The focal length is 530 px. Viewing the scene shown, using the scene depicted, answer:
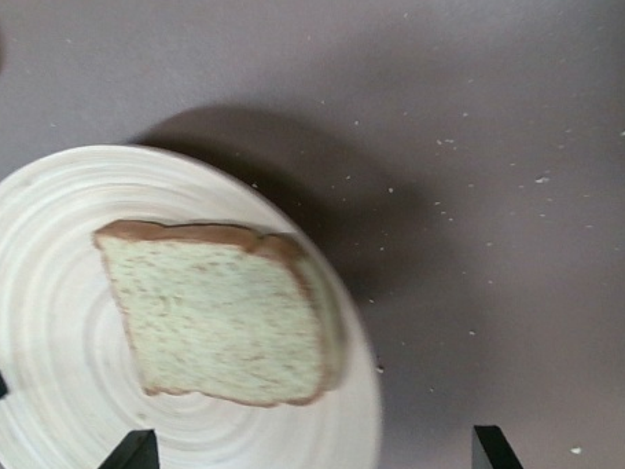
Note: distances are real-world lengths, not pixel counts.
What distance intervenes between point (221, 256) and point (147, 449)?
150 mm

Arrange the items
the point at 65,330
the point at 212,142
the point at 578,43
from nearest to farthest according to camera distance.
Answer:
the point at 578,43 < the point at 212,142 < the point at 65,330

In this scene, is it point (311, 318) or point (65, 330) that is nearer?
point (311, 318)

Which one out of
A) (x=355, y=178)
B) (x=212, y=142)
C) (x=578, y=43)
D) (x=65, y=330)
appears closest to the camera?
(x=578, y=43)

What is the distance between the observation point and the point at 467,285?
32.9 cm

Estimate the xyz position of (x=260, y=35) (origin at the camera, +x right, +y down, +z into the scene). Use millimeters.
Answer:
(-30, -115, 311)

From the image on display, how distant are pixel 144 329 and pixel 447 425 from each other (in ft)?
0.72

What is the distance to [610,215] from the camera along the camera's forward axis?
283 mm

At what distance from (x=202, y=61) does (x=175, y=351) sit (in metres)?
0.18

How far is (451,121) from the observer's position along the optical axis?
29.4cm

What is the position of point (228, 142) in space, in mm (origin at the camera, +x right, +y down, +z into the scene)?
(-53, -59, 345)

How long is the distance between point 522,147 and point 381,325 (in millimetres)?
150

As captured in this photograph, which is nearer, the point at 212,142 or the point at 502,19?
the point at 502,19

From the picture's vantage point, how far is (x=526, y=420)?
1.161 ft

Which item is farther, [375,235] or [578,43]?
[375,235]

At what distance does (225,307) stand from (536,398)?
0.21 metres

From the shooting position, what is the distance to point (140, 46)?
1.113 feet

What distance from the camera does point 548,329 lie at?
0.32m

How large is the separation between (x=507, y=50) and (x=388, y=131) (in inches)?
3.05

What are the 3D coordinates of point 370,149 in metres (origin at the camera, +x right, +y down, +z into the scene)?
(0.035, -0.050, 0.315)

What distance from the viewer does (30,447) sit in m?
0.40

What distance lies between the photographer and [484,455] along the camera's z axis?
0.422 ft

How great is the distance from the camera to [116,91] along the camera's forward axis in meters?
0.36
